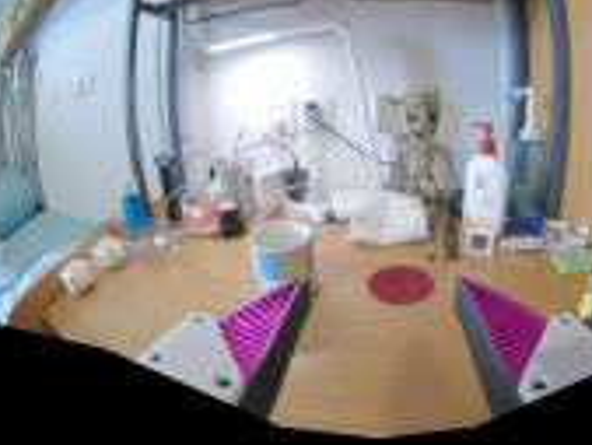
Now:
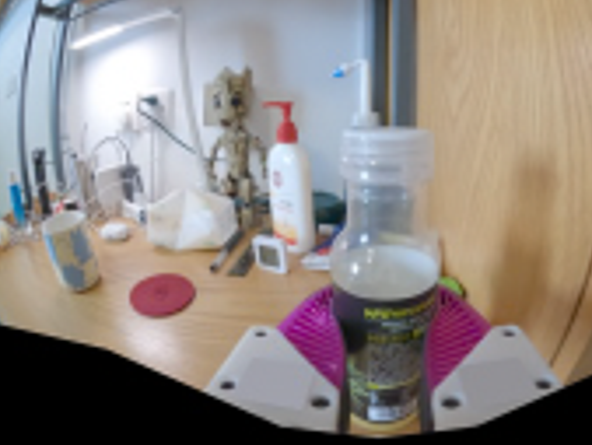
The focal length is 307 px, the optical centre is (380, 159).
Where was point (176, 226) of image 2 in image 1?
[381, 224]
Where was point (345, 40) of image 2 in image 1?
[491, 60]
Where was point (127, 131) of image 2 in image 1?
[280, 134]
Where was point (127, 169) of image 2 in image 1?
[295, 173]
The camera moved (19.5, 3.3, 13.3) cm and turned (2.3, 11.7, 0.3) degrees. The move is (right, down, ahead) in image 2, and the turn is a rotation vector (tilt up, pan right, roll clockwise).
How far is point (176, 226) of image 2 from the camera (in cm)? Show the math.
Match in image 1: (381, 224)
Lens distortion: too large to triangulate
Estimated depth ≈ 36.4 cm
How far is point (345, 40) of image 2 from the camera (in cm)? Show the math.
Match in image 1: (491, 60)
Lens distortion: too large to triangulate
Estimated depth ≈ 59.0 cm
